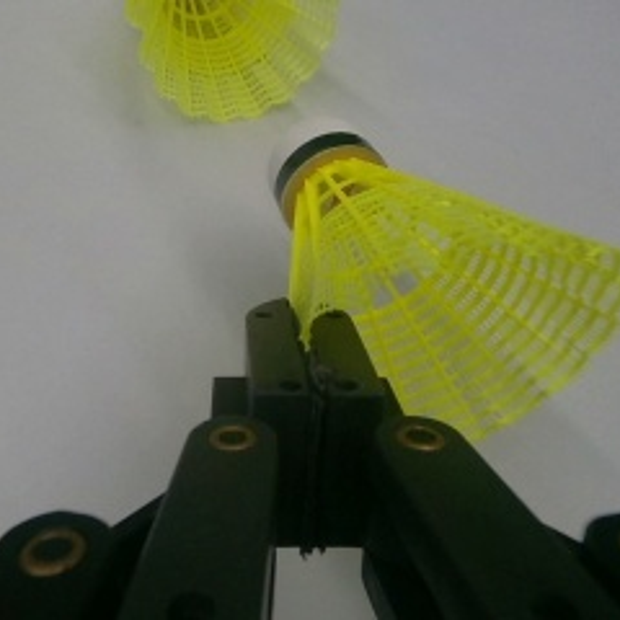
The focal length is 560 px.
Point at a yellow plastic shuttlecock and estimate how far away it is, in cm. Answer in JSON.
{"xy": [231, 52], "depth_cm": 20.5}
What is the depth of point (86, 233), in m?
0.165
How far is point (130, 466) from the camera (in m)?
0.131
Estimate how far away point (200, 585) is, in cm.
4.9
